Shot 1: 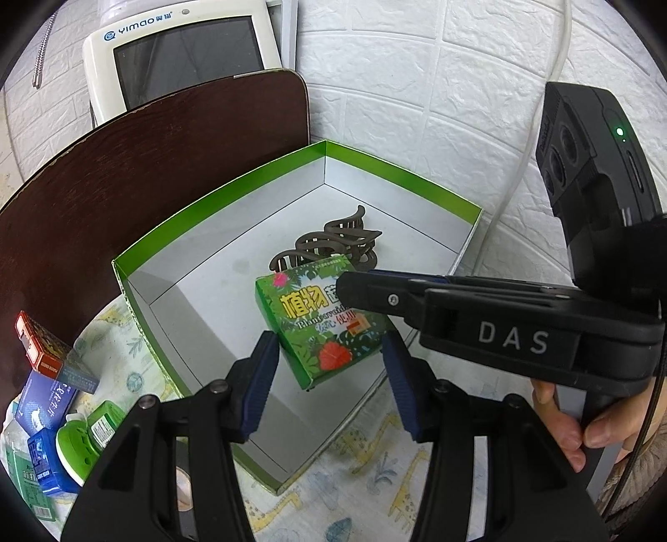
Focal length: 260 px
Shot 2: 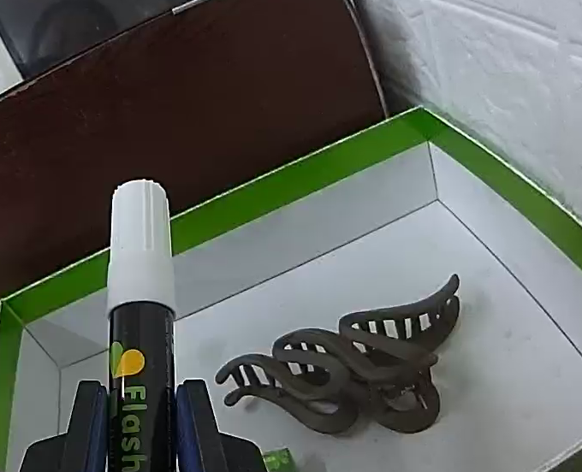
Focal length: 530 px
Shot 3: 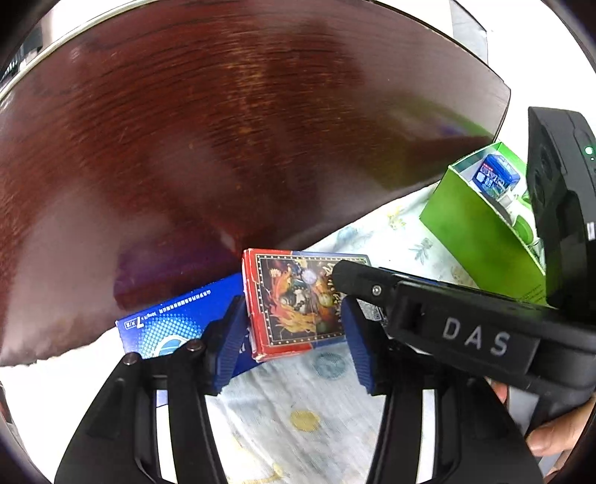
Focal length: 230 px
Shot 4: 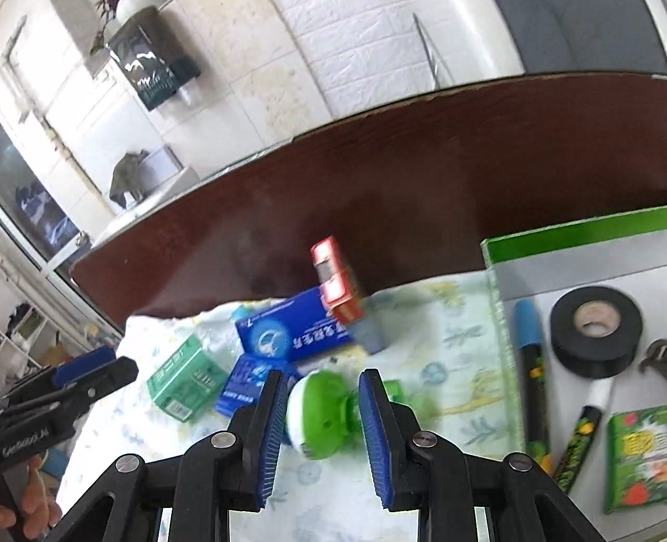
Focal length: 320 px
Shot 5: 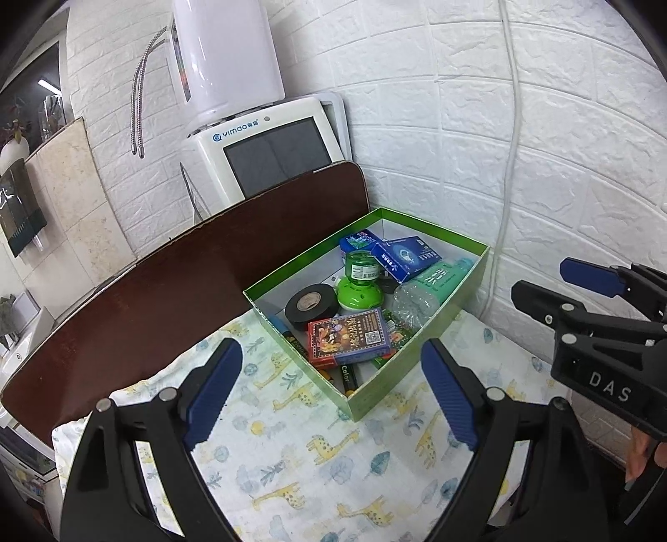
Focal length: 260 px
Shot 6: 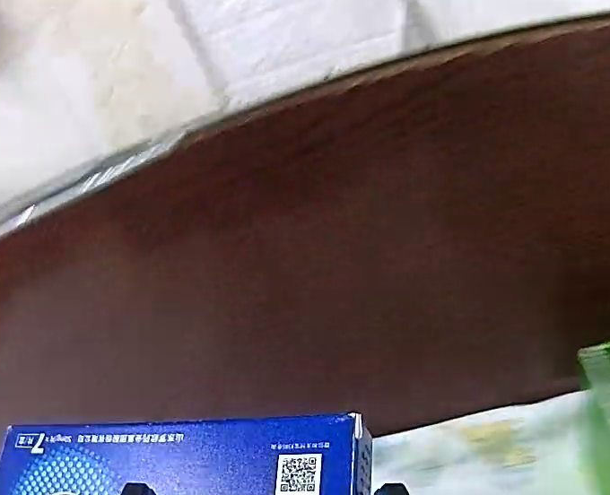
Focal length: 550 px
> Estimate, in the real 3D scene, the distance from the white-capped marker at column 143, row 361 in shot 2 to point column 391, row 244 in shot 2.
roughly 22.2 cm
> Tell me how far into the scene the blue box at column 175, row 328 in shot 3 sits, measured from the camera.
Looks like 10.9 cm.
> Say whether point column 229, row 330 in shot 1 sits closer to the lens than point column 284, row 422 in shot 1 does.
No
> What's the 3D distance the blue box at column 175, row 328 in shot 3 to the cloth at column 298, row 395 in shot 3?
Roughly 8.2 cm in a straight line.
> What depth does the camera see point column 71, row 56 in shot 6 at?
That's 63.0 cm.
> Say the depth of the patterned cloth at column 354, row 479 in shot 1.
I'd say 12.7 cm.
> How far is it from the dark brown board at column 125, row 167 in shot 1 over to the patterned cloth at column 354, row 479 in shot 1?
About 28.2 cm, straight-line.
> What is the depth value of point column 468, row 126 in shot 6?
Estimated at 15.9 cm.
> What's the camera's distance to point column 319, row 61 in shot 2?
Roughly 27.1 cm from the viewpoint.
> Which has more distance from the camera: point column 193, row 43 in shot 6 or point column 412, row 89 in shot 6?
Point column 193, row 43 in shot 6 lies farther out.
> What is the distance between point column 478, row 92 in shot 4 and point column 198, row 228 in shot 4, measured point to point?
They're about 27.8 cm apart.
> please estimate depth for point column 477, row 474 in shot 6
21.6 cm from the camera.
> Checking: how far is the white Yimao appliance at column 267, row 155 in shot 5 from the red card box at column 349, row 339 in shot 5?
Best guess: 27.9 cm.
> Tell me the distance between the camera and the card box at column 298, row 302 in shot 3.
I'd estimate 11.4 cm.
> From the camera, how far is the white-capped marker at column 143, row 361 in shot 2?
11.1 cm, roughly.
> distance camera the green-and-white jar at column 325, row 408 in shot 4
Roughly 18.1 cm.
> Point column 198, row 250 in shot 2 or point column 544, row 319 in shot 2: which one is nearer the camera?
Point column 544, row 319 in shot 2 is the nearer one.
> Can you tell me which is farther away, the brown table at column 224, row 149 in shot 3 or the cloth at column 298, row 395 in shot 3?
Farther: the cloth
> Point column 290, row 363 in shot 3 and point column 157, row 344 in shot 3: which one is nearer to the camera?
The closer one is point column 157, row 344 in shot 3.
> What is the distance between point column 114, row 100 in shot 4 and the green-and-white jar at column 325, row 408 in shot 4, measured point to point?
Estimated: 98.0 cm.
